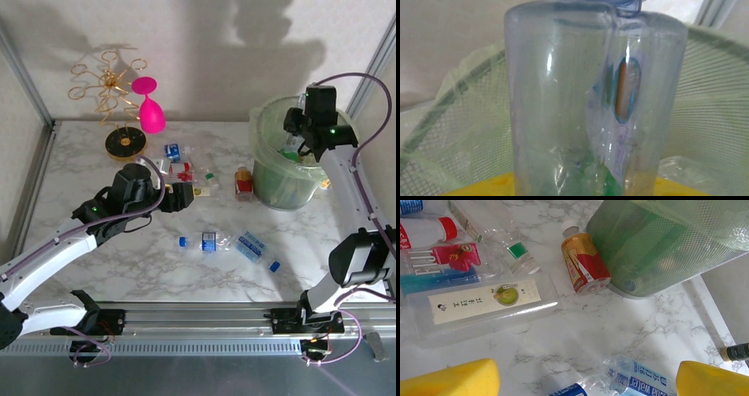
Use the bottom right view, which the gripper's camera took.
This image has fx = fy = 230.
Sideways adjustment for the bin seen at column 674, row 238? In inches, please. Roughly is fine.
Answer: About 5 in right.
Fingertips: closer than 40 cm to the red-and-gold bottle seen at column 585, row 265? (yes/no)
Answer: Yes.
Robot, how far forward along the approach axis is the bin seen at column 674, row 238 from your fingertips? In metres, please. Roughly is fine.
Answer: 0.25 m ahead.
